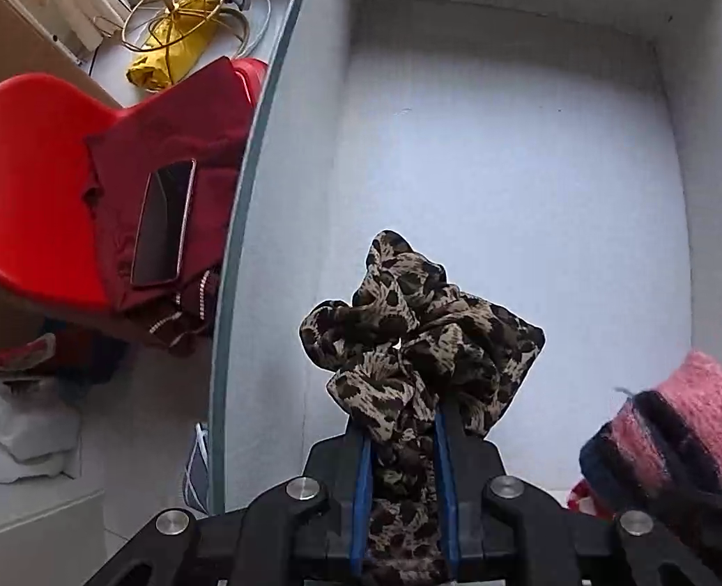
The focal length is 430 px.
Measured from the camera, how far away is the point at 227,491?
0.106 m

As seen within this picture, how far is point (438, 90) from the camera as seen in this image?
206 mm

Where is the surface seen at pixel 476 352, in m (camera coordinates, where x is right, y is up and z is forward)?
(0.029, -0.015, 0.105)

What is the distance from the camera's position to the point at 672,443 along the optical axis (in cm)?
8.7

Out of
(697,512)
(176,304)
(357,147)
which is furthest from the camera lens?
(176,304)

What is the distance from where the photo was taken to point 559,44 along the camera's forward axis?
8.05 inches

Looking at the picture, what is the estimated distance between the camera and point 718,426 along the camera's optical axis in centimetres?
8.0

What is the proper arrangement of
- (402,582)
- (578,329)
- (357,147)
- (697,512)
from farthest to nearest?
(357,147), (578,329), (402,582), (697,512)

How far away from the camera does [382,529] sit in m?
0.103

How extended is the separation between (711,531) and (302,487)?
91 mm

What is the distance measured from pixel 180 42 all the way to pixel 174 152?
52.1 centimetres

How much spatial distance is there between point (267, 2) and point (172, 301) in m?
0.826

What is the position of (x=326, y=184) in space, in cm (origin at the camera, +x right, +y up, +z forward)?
(-1.6, 5.0, 19.2)

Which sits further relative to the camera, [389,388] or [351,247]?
[351,247]

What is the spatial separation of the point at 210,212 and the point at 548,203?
15.09 inches

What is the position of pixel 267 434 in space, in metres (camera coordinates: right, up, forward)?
(-0.031, -0.046, 0.134)

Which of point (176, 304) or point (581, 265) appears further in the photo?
point (176, 304)

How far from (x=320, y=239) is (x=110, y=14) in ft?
3.885

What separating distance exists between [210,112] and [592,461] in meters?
0.549

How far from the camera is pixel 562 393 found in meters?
0.178

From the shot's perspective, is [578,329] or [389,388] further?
[578,329]

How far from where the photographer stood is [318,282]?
19.2 centimetres

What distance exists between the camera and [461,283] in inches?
7.48
